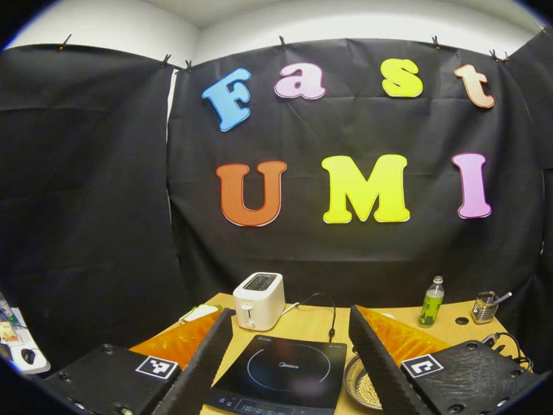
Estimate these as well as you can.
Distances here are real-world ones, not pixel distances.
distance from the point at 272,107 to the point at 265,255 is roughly 709 mm
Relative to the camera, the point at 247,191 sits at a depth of 947 mm.
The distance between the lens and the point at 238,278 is 956 mm.
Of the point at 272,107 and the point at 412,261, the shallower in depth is the point at 412,261.
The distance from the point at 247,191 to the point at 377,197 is 518 mm.
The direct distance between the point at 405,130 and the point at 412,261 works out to 583 mm.
